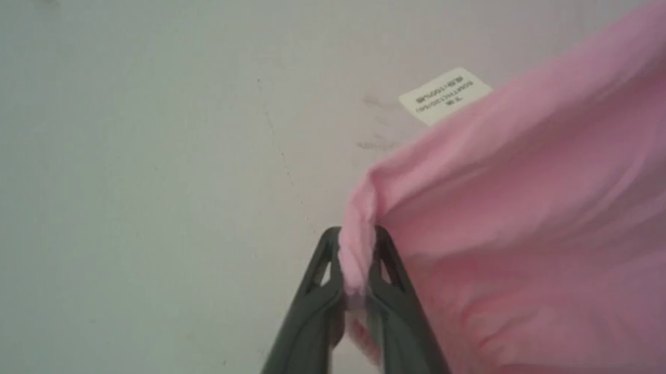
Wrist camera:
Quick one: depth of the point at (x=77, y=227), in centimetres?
Roughly 17.4 centimetres from the viewpoint.
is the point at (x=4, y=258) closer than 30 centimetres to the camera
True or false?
true
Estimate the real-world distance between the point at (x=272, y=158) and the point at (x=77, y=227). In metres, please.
Roughly 0.093 metres in a straight line.
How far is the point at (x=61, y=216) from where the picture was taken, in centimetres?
About 17.2 centimetres from the camera.
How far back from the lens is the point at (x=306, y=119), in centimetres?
18.2 centimetres.
